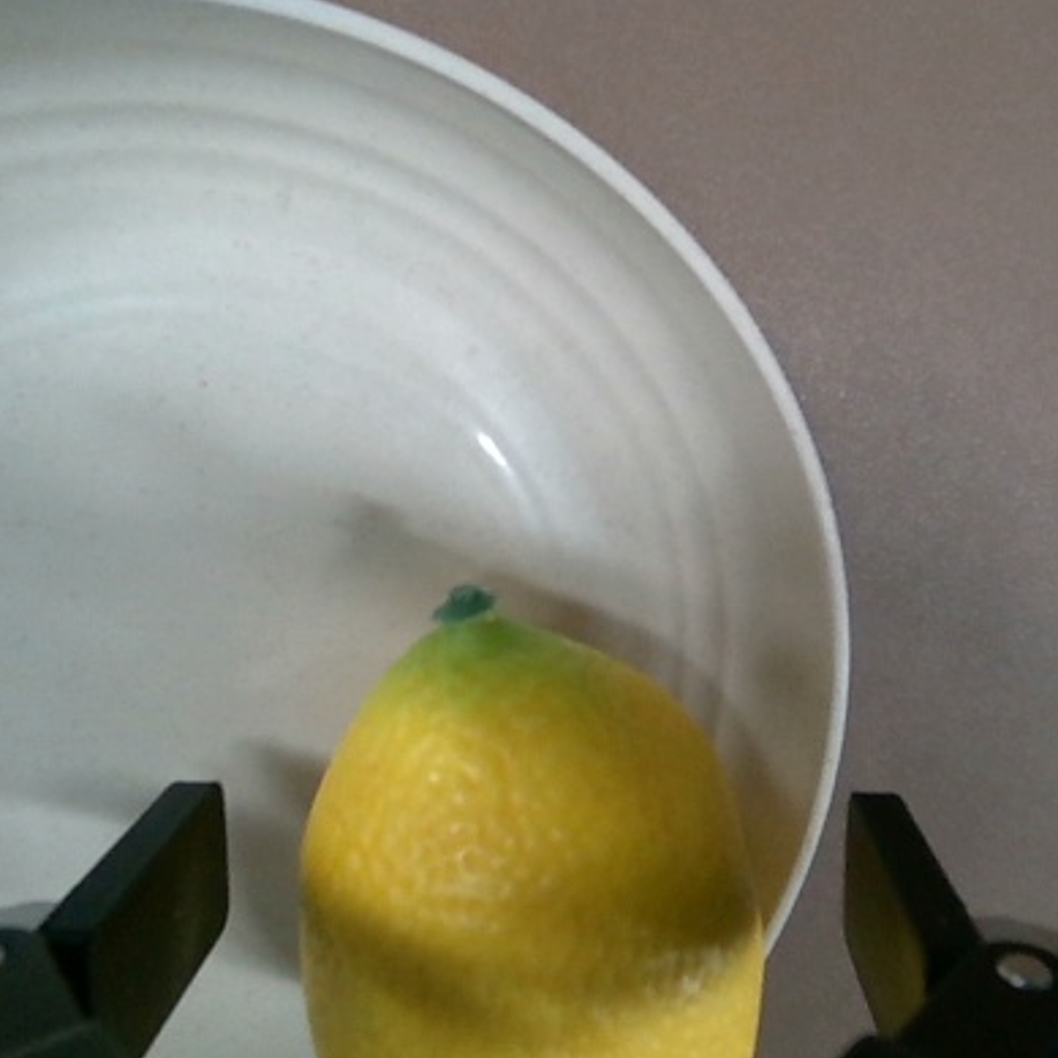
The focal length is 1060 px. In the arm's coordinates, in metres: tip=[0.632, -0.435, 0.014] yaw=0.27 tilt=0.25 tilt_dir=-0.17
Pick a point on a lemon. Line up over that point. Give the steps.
Lemon: at (534, 855)
Where the gripper would land: (538, 843)
Error right in the picture: about -0.007 m
Error up in the picture: about 0.025 m
Picture right, in the arm's axes = (cos(yaw), sin(yaw)) = (cos(0.27), sin(0.27)) = (0.964, 0.267)
Picture up, in the arm's axes = (-sin(yaw), cos(yaw)) = (-0.267, 0.964)
Move = error right * picture right + error up * picture up = -0.007 * (0.964, 0.267) + 0.025 * (-0.267, 0.964) = (-0.013, 0.022) m
Goal = tip + move = (0.632, -0.435) + (-0.013, 0.022) = (0.619, -0.413) m
Length of the move = sqrt((-0.013)^2 + 0.022^2) = 0.026 m
Lined up already (within 0.02 m)? 0.026 >= 0.02, so no
